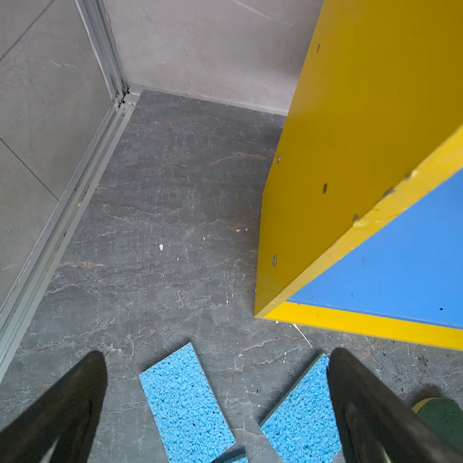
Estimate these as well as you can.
Q: how do i move the hand so it points straight at the pitted light-blue sponge at [196, 436], left/right and up/down
A: Left by 3 cm, then down by 27 cm.
Q: how far is the pitted light-blue sponge at [196, 436] in front of gripper along the direction its pointing
A: 11 cm.
